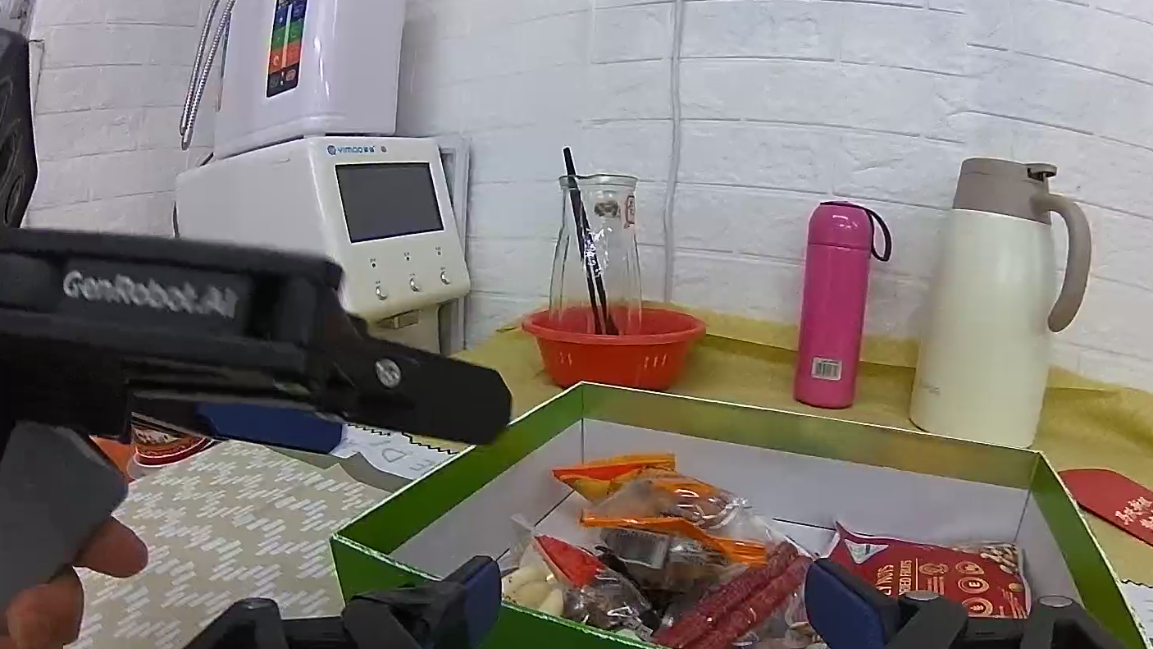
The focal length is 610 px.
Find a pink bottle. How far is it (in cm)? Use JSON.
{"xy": [838, 256], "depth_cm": 54.4}
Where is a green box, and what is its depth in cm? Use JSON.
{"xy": [810, 470], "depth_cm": 33.6}
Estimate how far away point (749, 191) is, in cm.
63.1
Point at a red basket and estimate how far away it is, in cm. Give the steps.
Location: (646, 359)
Endpoints: (538, 344), (688, 349)
Size in pixels = sqrt((688 - 538)^2 + (349 - 344)^2) = 150 px
Physical size ≈ 14.3 cm
Depth = focal length * physical size / size in pixels = 610 * 14.3 / 150 = 58.2 cm
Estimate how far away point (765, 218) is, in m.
0.633
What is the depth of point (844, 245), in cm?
54.0
